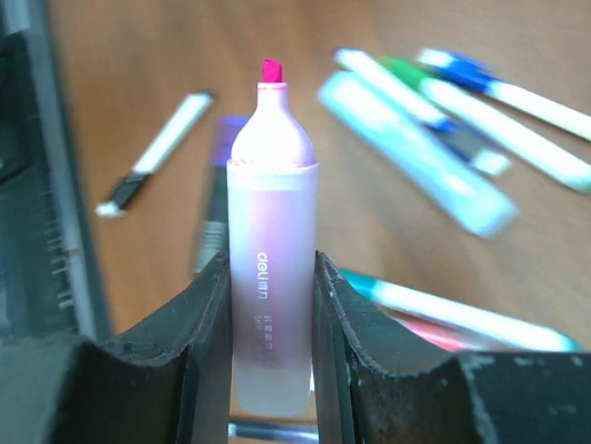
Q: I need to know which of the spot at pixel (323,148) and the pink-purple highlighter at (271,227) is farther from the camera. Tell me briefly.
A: The spot at pixel (323,148), it's more distant.
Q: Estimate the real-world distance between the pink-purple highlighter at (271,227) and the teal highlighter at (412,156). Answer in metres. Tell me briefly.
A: Just about 0.141 m.
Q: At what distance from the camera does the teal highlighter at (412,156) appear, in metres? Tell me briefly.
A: About 0.237 m from the camera.
